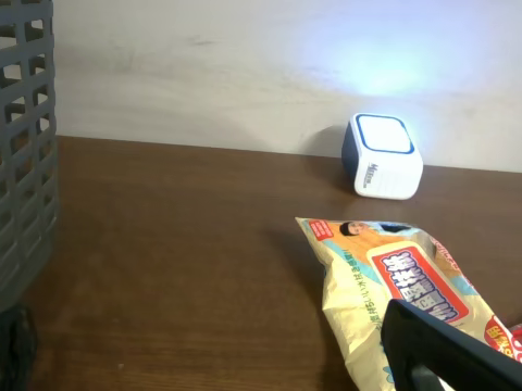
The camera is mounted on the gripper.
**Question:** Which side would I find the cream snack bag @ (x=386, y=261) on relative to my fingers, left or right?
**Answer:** right

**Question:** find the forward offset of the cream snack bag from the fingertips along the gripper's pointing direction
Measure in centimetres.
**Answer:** 18.5 centimetres

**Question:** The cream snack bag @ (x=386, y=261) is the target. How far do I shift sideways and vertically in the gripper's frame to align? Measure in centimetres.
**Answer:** 15.5 centimetres right / 11.7 centimetres down

